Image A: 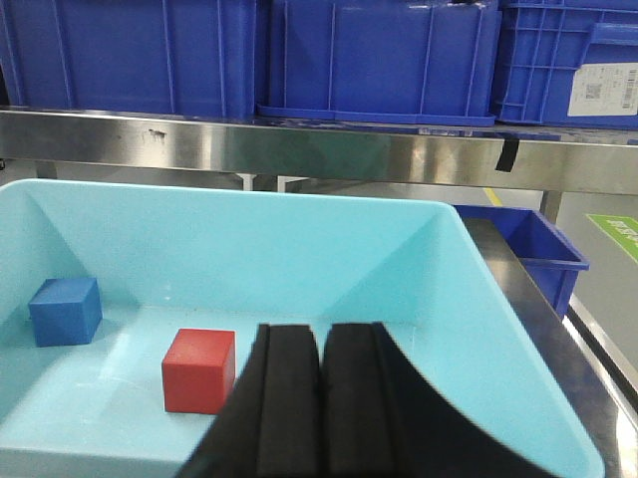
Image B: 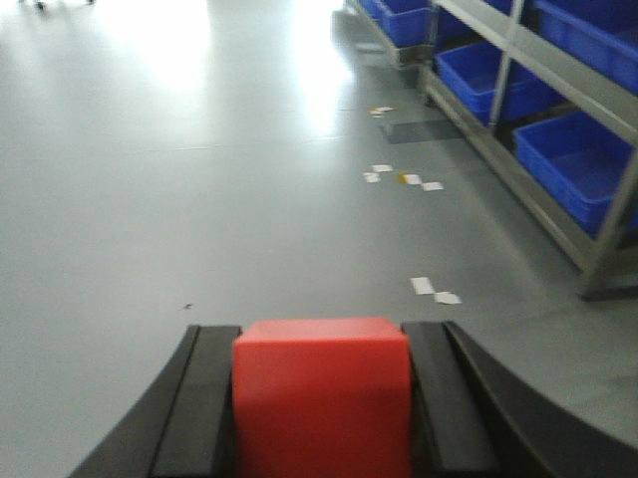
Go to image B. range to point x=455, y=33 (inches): 90
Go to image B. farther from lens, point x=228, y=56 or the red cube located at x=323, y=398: point x=228, y=56
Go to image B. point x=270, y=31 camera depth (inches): 129
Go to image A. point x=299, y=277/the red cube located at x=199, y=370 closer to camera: red cube located at x=199, y=370
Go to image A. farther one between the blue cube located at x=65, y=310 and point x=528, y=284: point x=528, y=284
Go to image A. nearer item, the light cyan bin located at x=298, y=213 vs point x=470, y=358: point x=470, y=358
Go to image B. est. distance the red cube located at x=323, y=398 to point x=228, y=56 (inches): 120
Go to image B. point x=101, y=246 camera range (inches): 63
